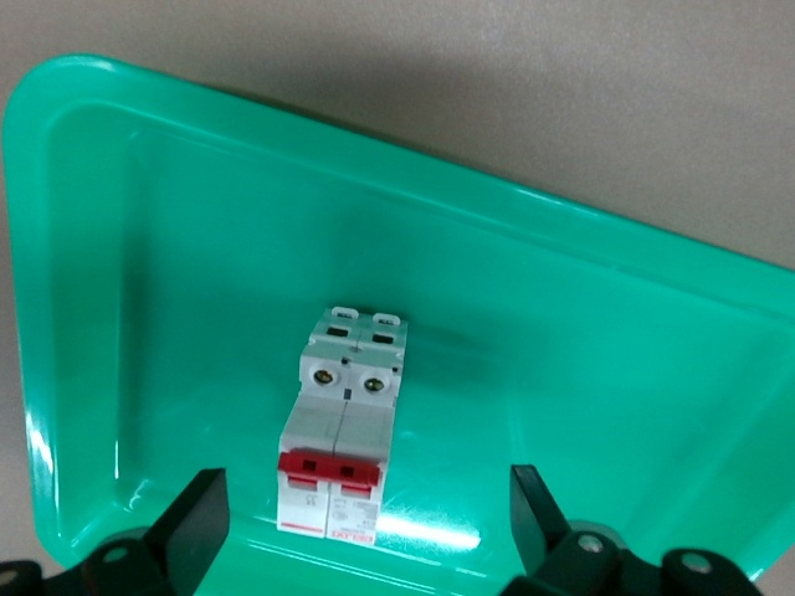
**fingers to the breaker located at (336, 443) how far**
approx. 0.02 m

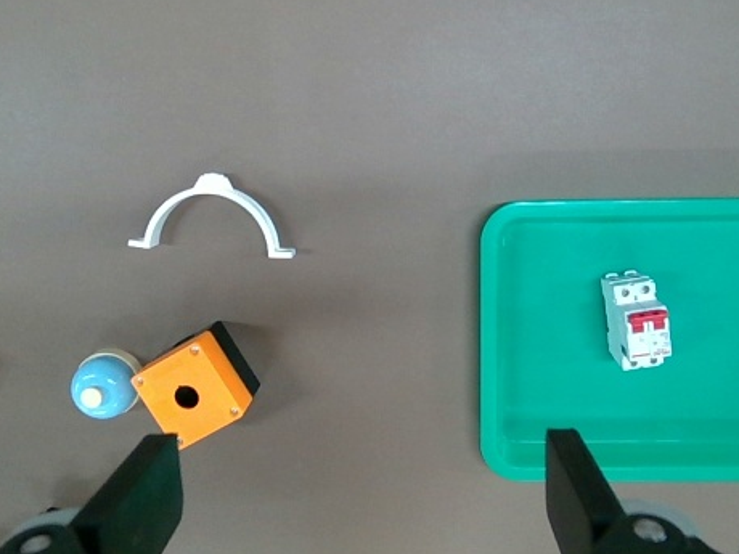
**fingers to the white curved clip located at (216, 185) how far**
approx. 0.43 m

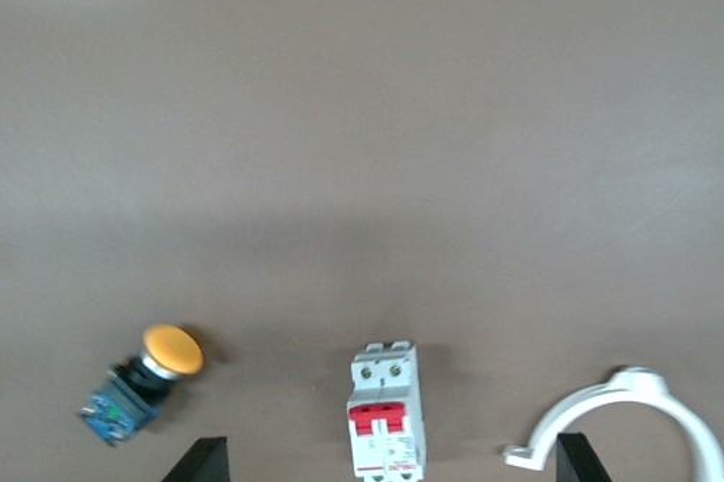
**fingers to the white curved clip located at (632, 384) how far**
approx. 0.24 m

